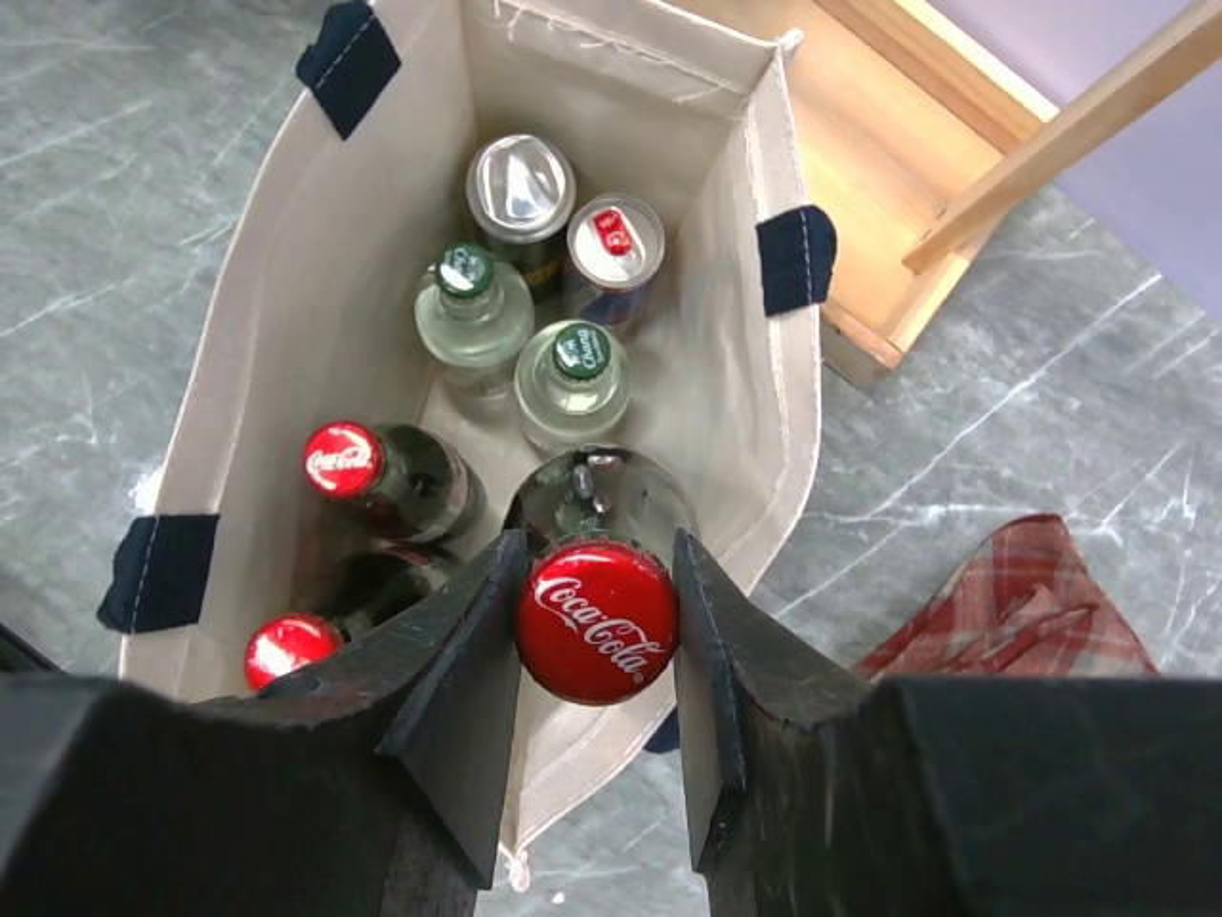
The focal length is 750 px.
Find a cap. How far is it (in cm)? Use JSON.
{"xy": [596, 619], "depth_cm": 12.1}
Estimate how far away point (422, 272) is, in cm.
42.2
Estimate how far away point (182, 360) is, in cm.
49.1
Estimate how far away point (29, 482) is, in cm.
47.2
